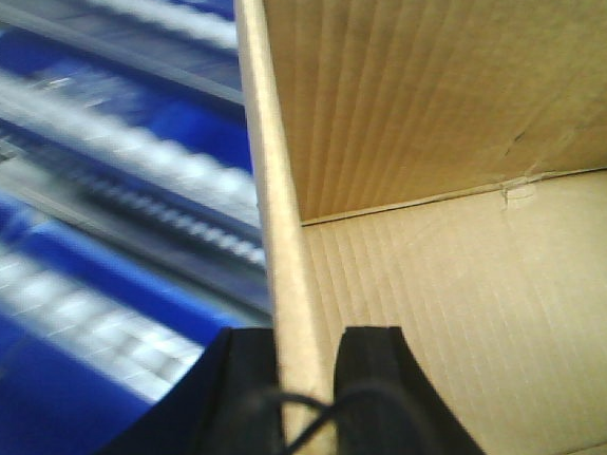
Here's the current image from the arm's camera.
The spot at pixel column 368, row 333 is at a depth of 10.4 centimetres.
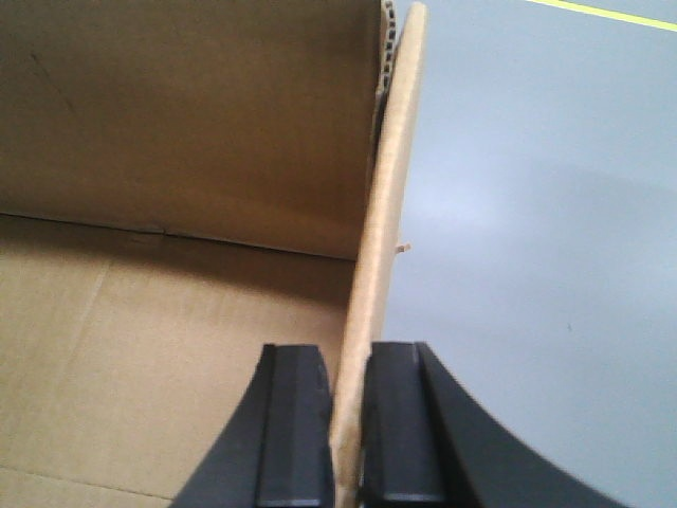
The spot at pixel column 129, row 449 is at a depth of 28.7 centimetres.
